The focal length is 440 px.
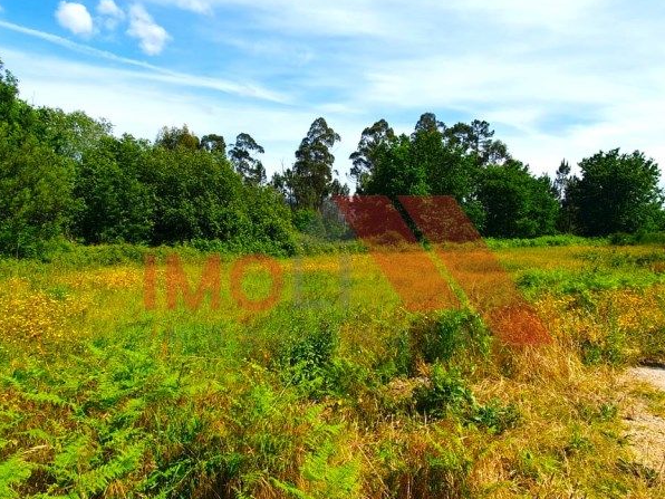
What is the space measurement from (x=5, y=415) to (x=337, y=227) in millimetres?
18238

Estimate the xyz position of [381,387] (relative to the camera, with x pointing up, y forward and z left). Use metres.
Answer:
(-1.50, 4.62, -0.55)

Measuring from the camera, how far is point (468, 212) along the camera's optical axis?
36.3 meters

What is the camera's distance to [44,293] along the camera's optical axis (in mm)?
9176

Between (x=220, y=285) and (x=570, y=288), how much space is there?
8.60 meters

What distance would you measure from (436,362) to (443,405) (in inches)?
40.2

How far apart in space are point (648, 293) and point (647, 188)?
41225 mm

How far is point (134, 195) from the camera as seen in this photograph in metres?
24.2

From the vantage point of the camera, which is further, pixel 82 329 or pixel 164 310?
pixel 164 310

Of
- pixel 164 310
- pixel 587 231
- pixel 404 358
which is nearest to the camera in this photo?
pixel 404 358

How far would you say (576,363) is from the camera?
17.9ft

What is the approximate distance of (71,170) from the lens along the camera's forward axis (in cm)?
2392

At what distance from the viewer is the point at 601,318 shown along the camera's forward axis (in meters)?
6.92

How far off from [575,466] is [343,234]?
18.1 meters

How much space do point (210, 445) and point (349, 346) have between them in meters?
2.78

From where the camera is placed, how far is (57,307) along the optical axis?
25.3 feet

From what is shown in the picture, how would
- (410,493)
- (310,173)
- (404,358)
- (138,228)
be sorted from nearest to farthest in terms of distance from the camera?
(410,493)
(404,358)
(138,228)
(310,173)

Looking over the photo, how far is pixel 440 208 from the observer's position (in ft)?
114

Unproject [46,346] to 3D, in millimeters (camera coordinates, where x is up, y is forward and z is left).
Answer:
(-1207, 5585, 3463)

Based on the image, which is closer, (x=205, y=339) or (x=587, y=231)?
(x=205, y=339)

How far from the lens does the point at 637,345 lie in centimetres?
636

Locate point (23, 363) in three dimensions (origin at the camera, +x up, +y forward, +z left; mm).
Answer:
(-1208, 4789, 3196)
